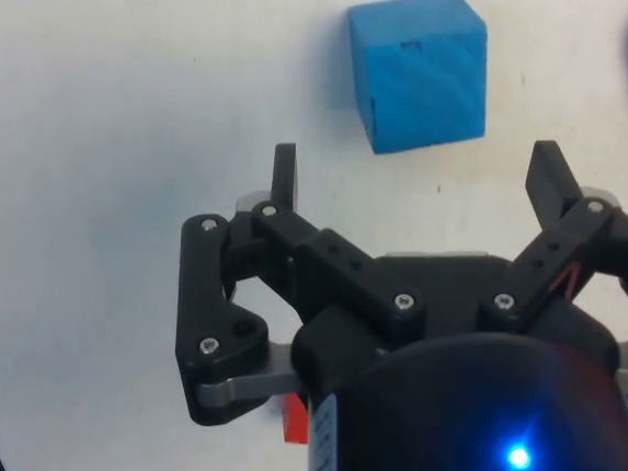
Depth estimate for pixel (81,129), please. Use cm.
33.0 centimeters.

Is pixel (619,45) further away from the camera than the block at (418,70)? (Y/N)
Y.

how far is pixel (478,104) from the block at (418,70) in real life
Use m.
0.031 meters.

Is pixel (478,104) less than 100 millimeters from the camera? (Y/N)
N.

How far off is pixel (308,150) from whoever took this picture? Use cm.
34.5 centimeters.

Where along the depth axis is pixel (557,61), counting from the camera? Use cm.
32.8 centimeters.

